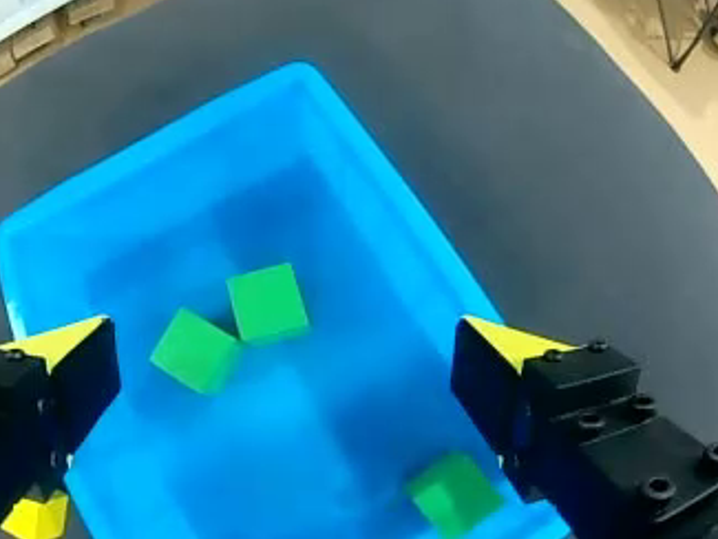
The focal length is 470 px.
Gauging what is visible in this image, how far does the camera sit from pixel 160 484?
0.678ft

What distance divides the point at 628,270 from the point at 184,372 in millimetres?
238

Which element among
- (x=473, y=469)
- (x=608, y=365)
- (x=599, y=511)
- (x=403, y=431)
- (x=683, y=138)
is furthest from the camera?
(x=683, y=138)

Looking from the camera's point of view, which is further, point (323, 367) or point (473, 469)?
point (323, 367)

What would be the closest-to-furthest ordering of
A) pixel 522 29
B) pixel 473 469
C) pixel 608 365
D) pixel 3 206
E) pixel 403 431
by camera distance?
1. pixel 608 365
2. pixel 473 469
3. pixel 403 431
4. pixel 3 206
5. pixel 522 29

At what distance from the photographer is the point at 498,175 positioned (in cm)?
25.5

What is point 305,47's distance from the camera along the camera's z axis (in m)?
0.278

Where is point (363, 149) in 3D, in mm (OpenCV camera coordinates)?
(2, -47, 180)

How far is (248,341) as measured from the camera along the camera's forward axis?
0.200m

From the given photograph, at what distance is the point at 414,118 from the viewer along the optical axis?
26.4 cm

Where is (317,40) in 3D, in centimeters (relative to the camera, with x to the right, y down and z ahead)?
(-2.6, -14.9, 28.0)

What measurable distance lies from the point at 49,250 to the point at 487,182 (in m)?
0.234

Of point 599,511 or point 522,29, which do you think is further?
point 522,29

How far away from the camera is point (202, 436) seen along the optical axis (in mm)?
215

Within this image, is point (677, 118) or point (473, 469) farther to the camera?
point (677, 118)

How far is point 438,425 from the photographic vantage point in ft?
0.709

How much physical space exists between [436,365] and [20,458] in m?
0.185

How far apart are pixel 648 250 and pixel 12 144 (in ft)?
1.409

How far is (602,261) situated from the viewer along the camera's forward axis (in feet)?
0.794

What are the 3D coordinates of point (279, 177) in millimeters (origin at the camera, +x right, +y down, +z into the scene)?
(-43, -49, 247)

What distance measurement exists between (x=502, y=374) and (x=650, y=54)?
1.513 metres

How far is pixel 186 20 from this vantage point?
0.943 ft

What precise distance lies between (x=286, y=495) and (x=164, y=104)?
24.2 centimetres
